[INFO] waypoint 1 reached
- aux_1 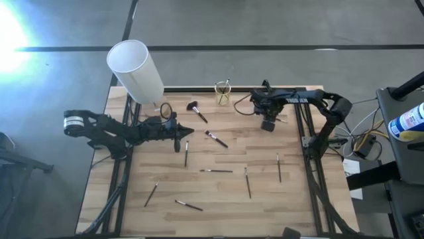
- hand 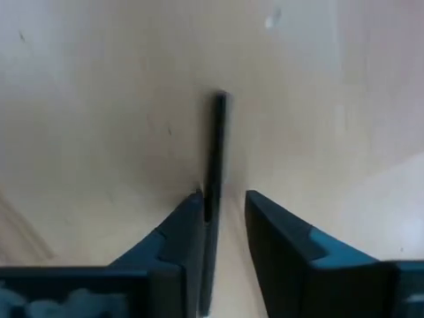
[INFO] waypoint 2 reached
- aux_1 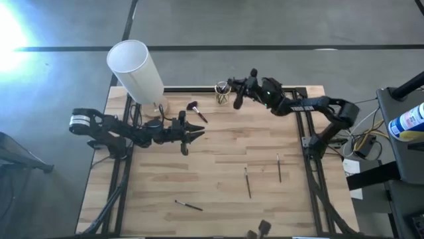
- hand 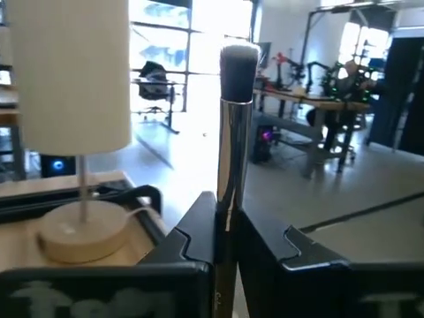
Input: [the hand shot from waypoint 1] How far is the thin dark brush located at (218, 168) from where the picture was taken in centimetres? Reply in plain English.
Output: Estimated at 10.7cm.
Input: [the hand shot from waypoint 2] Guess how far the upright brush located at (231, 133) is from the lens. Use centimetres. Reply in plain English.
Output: It's roughly 7.9cm from the lens.
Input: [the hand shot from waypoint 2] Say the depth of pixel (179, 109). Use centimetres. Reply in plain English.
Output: About 504.1cm from the camera.
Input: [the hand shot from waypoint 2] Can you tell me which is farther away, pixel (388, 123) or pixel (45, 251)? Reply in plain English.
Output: Pixel (388, 123) is deeper.
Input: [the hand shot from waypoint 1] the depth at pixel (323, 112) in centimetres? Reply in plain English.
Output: Roughly 11.0cm.
